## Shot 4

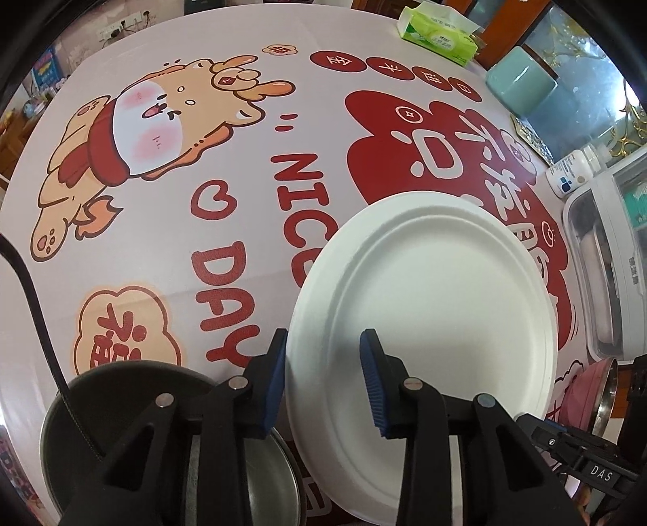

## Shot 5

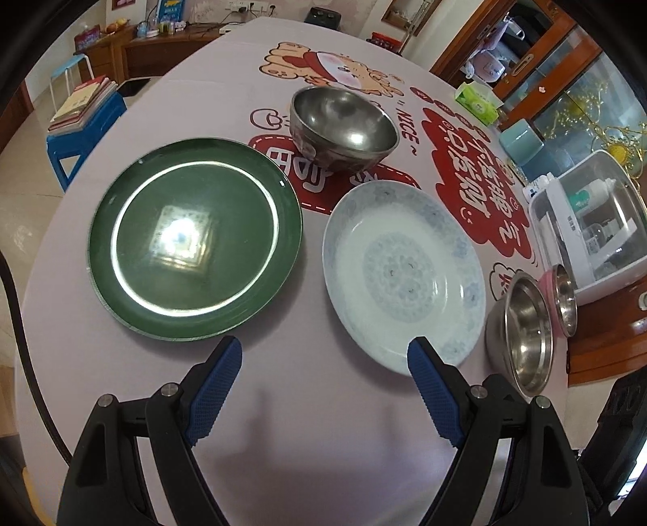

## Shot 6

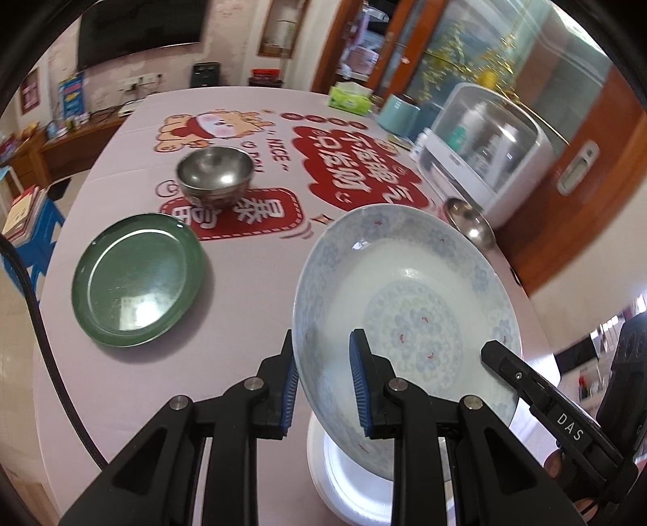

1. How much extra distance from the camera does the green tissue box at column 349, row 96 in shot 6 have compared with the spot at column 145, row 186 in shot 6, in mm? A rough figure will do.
Around 356 mm.
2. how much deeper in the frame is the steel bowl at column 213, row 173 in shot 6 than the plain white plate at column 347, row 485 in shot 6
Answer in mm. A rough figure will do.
Around 136 mm.
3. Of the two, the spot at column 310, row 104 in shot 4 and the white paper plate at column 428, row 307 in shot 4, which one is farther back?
The spot at column 310, row 104 in shot 4.
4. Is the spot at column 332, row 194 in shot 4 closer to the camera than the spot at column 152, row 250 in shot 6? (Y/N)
Y.
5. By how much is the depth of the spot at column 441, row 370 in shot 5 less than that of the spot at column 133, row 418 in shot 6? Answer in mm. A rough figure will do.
70 mm.
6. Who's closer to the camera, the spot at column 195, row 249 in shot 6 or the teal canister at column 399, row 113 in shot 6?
The spot at column 195, row 249 in shot 6.
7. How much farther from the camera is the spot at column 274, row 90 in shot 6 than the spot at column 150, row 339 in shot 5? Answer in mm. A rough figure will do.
543 mm.
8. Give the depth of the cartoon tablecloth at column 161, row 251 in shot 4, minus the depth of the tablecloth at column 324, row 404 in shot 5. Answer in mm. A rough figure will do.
-40 mm.
